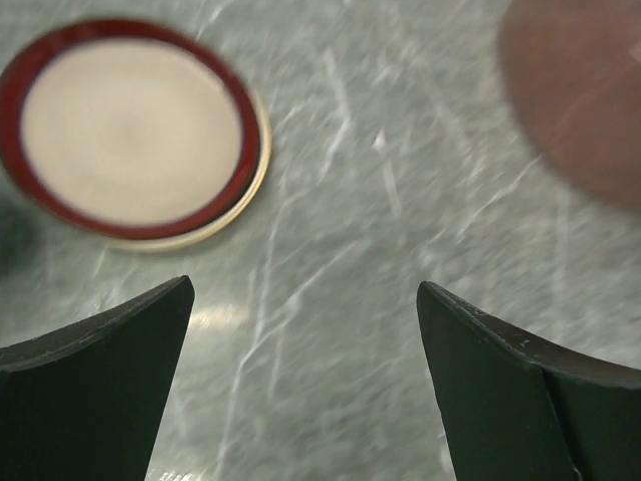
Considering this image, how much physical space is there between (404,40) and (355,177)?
0.193 m

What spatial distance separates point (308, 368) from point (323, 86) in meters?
0.288

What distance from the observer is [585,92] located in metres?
0.480

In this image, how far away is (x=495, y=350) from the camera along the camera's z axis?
83 mm

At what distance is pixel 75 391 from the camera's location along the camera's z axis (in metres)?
0.080

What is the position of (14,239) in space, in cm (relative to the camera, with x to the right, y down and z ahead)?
(-25.9, -0.1, 32.8)

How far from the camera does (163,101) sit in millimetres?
348

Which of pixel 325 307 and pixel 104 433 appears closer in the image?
pixel 104 433

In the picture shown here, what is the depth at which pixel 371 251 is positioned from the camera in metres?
0.375

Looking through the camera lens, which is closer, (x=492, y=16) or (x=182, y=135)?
(x=182, y=135)

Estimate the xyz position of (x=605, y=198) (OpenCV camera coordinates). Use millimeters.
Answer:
(319, -47, 437)

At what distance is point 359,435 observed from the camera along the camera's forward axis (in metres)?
0.325

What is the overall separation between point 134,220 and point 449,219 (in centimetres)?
29.3

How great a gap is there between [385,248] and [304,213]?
0.084m

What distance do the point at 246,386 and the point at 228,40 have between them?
351 millimetres

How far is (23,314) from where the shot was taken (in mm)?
312

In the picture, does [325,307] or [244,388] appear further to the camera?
[325,307]

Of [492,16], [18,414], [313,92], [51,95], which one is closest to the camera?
[18,414]

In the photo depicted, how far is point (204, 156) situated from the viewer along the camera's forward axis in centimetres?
34.9

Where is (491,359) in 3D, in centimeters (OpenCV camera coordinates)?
(3.7, 2.6, 8.4)

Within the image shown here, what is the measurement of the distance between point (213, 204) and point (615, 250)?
0.419 meters

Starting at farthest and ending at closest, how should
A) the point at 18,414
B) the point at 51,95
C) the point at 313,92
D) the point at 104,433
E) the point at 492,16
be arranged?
the point at 492,16
the point at 313,92
the point at 51,95
the point at 104,433
the point at 18,414

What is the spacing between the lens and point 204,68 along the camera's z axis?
366 millimetres
